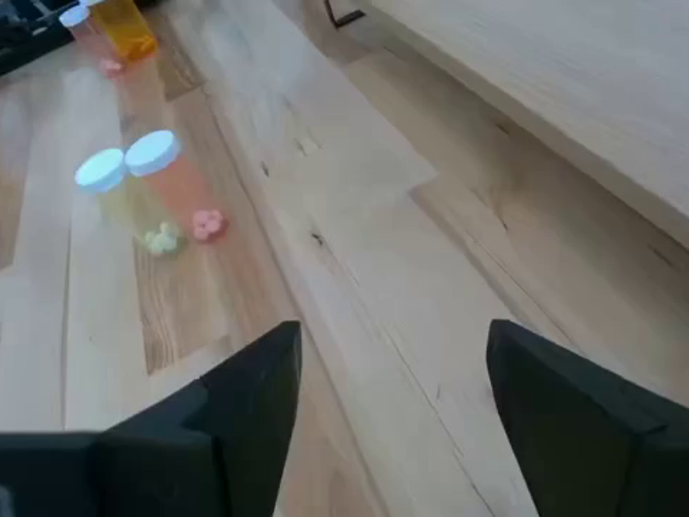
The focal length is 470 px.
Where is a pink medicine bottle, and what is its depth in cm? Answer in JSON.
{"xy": [158, 164], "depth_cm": 22.3}
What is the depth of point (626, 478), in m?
0.059
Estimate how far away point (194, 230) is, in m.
0.257
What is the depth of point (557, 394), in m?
0.075
